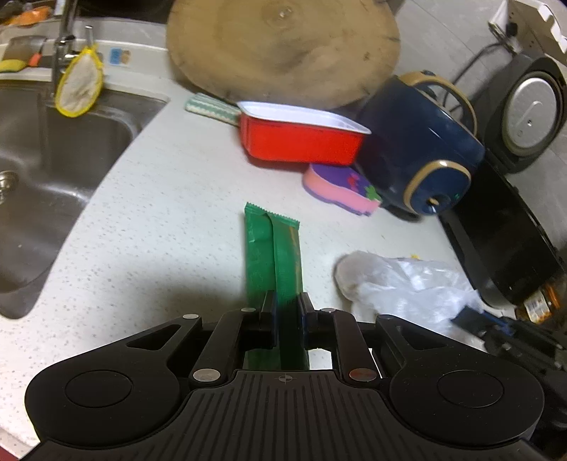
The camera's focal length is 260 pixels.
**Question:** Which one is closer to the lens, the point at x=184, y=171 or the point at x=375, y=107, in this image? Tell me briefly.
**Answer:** Closer: the point at x=184, y=171

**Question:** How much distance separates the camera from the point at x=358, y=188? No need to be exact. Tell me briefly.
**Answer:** It's about 35 cm away.

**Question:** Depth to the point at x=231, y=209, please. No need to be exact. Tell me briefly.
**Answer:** 27 cm or so.

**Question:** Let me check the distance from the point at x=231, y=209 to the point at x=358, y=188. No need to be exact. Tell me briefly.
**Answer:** About 18 cm, straight-line.

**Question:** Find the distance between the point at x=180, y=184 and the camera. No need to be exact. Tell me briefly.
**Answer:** About 27 cm.

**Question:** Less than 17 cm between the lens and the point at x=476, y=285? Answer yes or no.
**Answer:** no

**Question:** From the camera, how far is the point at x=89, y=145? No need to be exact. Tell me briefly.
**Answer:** 35 cm, roughly.

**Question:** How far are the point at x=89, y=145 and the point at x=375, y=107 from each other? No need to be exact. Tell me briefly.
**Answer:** Around 48 cm, point to point.

